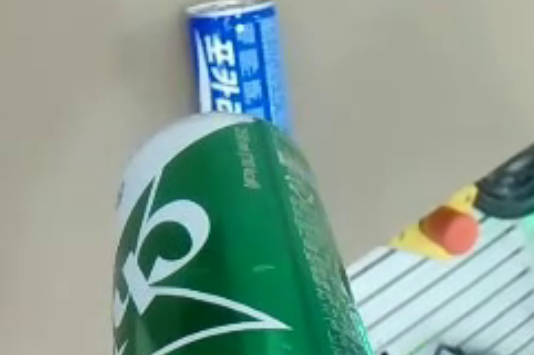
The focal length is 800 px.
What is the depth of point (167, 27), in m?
0.476
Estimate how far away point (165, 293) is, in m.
0.139
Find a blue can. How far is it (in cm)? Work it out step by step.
Position in the image: (235, 47)
Endpoints: (195, 72), (279, 61)
Span in pixels = √((279 - 195)² + (72 - 61)²) = 85 px
Physical span ≈ 4.8 cm
Distance = focal length × physical span / span in pixels = 800 × 4.8 / 85 = 45.2 cm
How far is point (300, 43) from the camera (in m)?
0.509
